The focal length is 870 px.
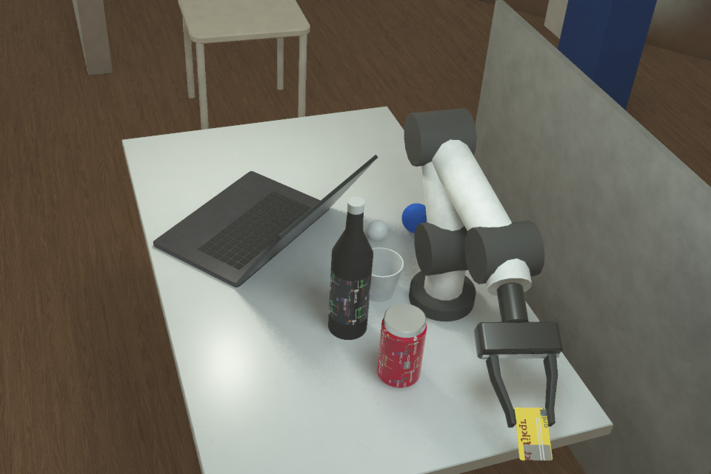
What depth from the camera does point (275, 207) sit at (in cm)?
195.2

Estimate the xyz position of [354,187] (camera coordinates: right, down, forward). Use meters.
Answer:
(-0.003, -0.117, 2.053)

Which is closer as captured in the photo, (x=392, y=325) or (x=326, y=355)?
(x=392, y=325)

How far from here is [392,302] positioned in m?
1.75

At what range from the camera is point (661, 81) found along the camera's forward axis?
13.036ft

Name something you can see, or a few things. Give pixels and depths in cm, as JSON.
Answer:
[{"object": "ball", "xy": [377, 229], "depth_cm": 187.1}, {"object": "cup", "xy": [384, 267], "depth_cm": 177.4}]

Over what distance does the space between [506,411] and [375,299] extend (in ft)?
1.38

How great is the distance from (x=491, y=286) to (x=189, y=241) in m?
0.68

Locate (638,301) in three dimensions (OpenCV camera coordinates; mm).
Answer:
(619, 140, 1892)

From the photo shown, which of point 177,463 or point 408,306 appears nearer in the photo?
point 408,306

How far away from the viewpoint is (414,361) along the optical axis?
1528 millimetres

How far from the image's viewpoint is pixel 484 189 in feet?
5.14

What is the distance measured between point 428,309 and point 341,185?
30.0 cm

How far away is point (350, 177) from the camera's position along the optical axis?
5.757 ft

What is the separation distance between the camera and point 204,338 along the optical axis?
1639 mm

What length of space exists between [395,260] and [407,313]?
251 millimetres

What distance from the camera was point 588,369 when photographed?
84.25 inches

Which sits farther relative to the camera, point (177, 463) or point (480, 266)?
point (177, 463)
